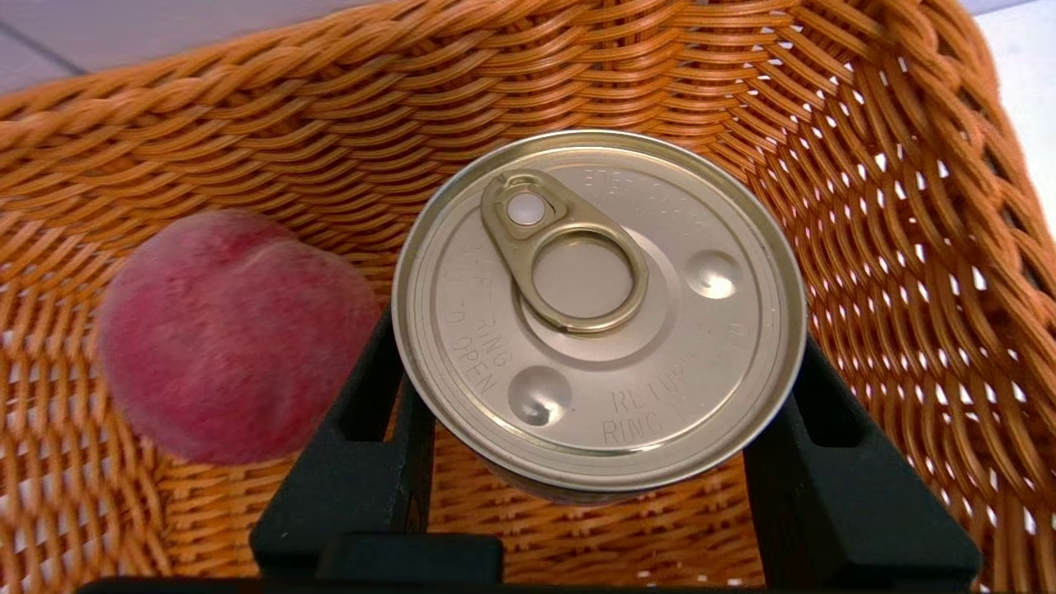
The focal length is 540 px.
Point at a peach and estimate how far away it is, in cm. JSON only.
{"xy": [235, 334], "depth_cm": 13.3}
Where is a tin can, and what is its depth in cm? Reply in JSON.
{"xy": [599, 308], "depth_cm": 8.6}
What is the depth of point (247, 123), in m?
0.14
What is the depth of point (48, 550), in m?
0.17
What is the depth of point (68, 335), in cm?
18.2
